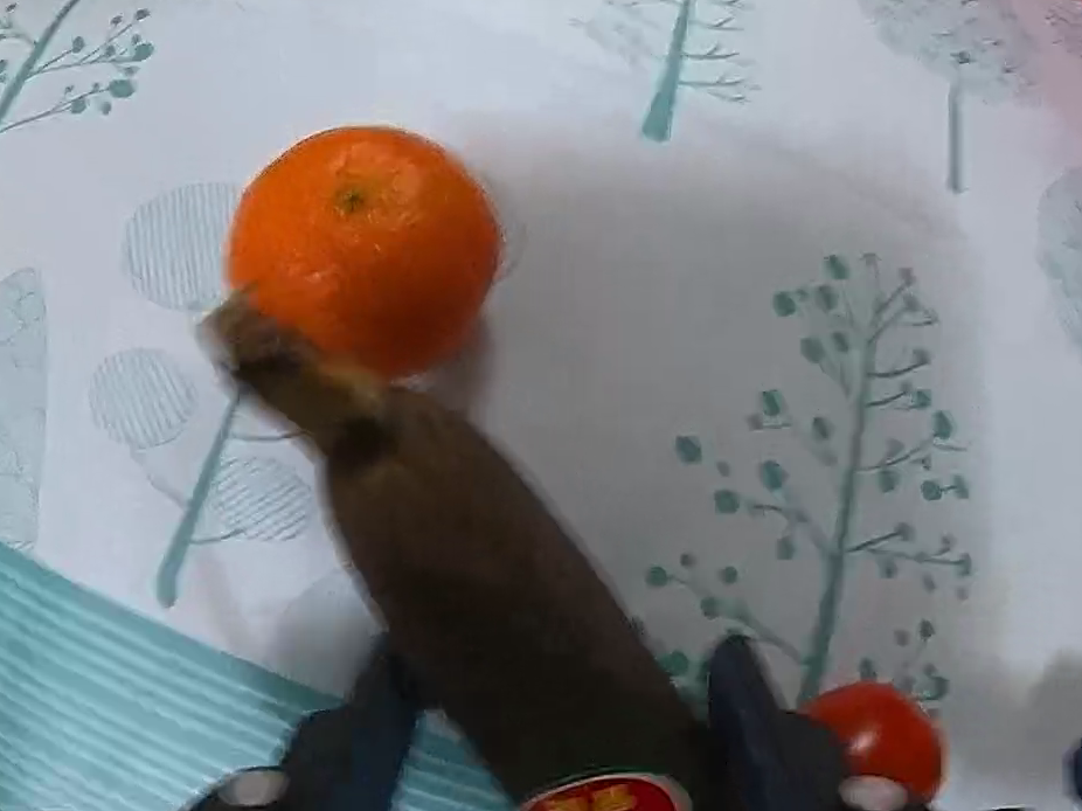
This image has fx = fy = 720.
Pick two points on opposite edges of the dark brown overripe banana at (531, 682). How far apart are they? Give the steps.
Physical size ≈ 3.0 cm
Endpoints: (459, 732), (627, 616)
Size in pixels = √((627 - 459)² + (732 - 616)²) = 204 px
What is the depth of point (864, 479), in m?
0.14
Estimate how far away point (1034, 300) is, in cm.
16.0
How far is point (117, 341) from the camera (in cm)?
12.4
